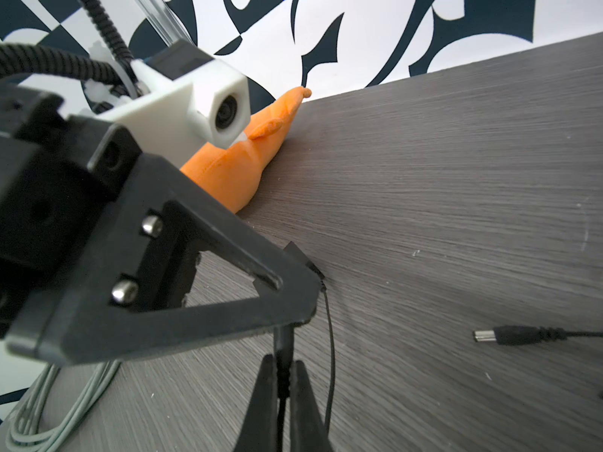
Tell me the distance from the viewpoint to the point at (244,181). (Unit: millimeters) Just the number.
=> 301
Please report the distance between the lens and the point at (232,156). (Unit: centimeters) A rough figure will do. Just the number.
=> 28
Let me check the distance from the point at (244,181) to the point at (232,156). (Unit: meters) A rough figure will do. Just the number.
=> 0.03
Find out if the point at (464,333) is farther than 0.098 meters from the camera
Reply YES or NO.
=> YES
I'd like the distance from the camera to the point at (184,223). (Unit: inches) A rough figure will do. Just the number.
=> 4
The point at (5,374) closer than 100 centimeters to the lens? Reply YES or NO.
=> YES
